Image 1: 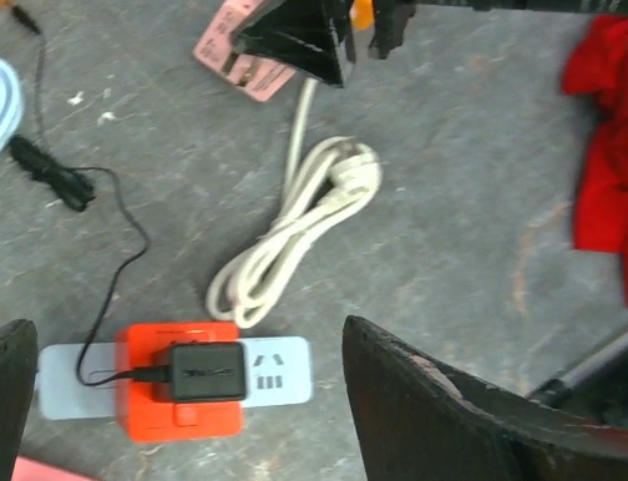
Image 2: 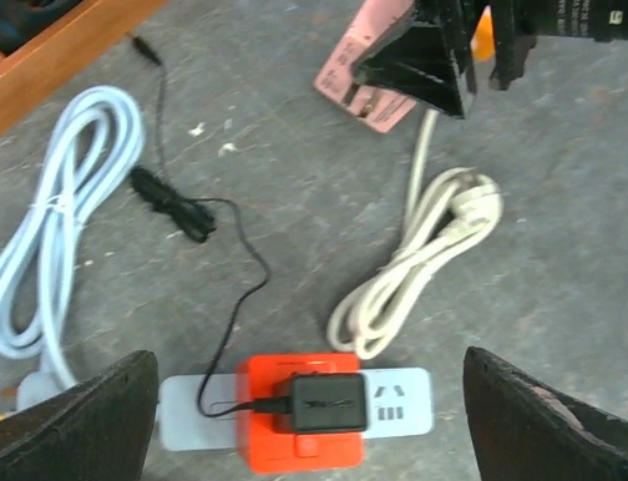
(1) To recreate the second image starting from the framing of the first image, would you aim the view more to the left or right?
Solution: Left
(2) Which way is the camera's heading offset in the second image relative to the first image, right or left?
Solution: Left
